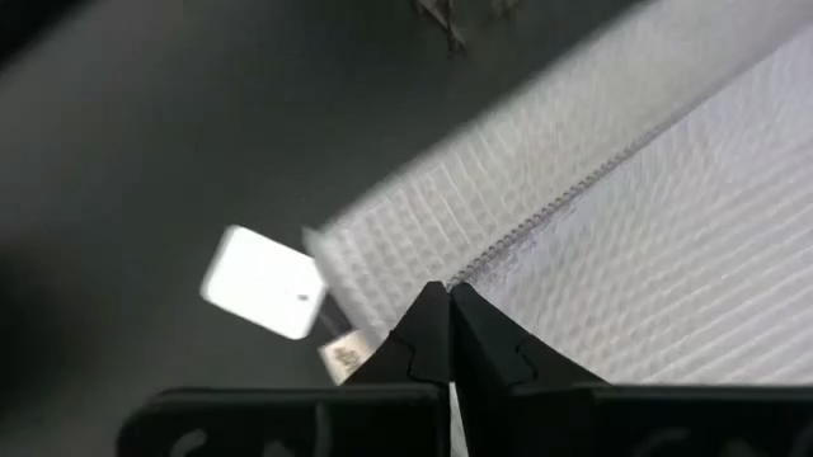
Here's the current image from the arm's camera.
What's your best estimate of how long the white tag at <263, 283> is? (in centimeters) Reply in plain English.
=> I make the white tag at <263, 283> about 5.2 centimetres.
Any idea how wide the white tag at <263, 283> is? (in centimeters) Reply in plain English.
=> Looks like 3.5 centimetres.
